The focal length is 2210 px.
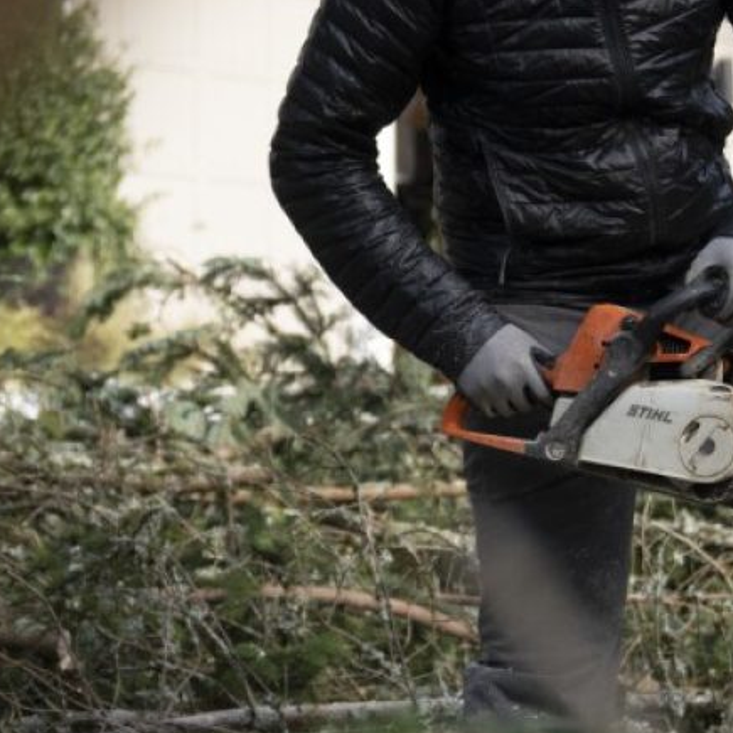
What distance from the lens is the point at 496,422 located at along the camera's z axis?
3358 mm

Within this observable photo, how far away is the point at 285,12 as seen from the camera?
38.3ft

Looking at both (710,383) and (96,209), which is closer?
(710,383)

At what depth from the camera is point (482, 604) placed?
345 cm

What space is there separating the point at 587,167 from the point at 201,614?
1273mm

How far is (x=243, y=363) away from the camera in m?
5.63

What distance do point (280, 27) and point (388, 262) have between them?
849 cm

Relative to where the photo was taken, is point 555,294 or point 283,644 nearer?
point 555,294

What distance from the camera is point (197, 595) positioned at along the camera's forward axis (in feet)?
13.8

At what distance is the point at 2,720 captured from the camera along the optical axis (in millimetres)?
4038

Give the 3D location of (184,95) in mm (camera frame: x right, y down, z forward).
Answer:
(-918, -1370, 11182)

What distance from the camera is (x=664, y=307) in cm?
314

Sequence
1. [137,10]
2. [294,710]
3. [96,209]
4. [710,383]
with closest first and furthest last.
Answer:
[137,10] < [710,383] < [294,710] < [96,209]

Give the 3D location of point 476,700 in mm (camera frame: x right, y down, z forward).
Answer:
(167, 508, 3361)

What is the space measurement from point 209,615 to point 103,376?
59.9 inches

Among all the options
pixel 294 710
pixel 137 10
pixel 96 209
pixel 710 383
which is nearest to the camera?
pixel 137 10

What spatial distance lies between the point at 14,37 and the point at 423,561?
4.06m

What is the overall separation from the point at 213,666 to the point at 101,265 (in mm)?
5879

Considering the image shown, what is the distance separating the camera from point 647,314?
124 inches

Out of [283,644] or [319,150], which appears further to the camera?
[283,644]

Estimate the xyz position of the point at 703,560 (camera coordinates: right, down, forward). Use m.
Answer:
(0.71, 0.41, 4.63)

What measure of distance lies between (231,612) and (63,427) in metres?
1.25

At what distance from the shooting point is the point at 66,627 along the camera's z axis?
4.24m
